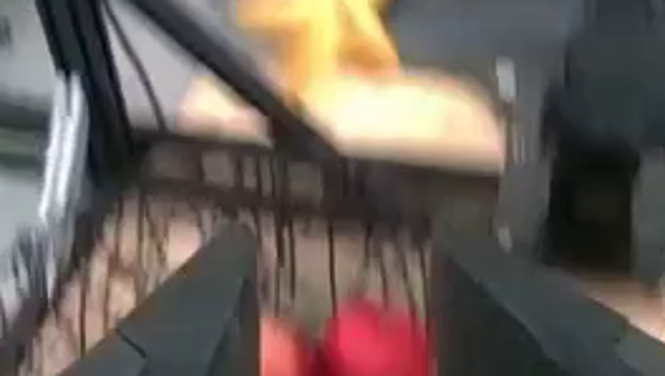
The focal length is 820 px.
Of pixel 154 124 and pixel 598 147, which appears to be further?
pixel 154 124

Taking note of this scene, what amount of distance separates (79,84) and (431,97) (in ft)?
0.999

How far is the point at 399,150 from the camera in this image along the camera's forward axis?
669mm

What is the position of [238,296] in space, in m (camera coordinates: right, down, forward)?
(-0.009, 0.011, 0.080)

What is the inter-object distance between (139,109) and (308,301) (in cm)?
22.9

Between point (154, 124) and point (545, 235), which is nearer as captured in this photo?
point (545, 235)

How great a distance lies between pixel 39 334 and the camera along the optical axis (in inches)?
21.14

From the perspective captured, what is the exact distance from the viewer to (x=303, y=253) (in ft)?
1.886

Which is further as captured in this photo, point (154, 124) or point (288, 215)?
point (154, 124)

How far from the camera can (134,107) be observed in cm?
64.9

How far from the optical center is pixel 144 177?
63.5 cm

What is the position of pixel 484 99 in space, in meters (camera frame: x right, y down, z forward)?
(0.131, -0.078, 0.709)

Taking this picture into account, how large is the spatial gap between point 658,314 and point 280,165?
11.04 inches

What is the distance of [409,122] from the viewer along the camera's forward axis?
0.693 m

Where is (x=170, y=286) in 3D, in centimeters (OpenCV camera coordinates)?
(-1.7, 1.0, 8.2)

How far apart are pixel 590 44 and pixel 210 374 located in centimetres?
45.0

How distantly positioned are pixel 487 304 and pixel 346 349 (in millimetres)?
365

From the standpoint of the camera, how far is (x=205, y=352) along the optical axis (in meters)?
0.068

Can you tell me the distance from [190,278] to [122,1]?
48.7 cm

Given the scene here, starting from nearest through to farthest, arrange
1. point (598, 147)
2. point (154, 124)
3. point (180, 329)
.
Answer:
1. point (180, 329)
2. point (598, 147)
3. point (154, 124)

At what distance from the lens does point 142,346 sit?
0.228 ft

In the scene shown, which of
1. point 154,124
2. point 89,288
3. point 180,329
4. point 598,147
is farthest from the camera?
point 154,124

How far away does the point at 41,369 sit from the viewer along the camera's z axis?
51.9 cm
